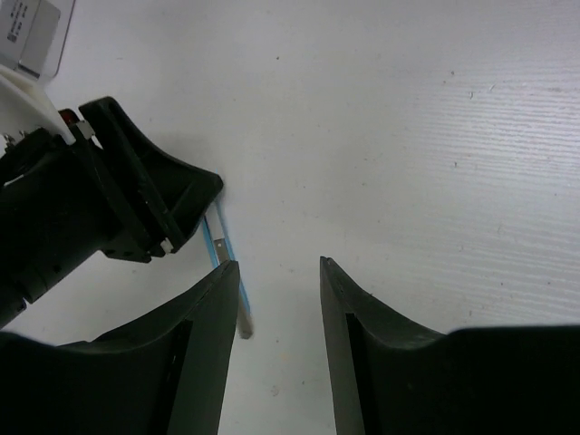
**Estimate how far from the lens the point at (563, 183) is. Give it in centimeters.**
I'd say 20.0 centimeters.

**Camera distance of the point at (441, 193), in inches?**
Maybe 9.0 inches.

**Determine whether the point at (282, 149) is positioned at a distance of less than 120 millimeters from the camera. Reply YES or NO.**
NO

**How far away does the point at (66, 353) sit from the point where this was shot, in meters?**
Its depth is about 0.041 meters.

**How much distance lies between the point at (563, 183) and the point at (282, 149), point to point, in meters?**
Straight line: 0.182 meters.

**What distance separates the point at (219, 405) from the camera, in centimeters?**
Roughly 10.6 centimeters.

